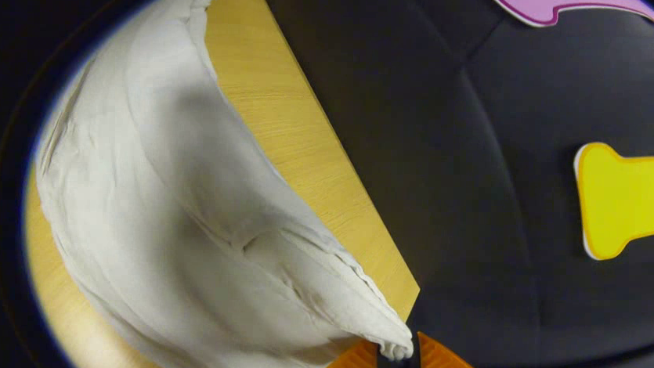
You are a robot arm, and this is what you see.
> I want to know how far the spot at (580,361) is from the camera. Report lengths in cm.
The depth is 12.8 cm.
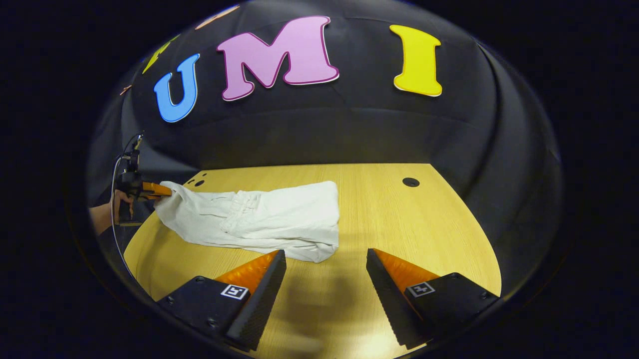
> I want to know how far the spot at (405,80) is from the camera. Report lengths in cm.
The depth is 31.0 cm.
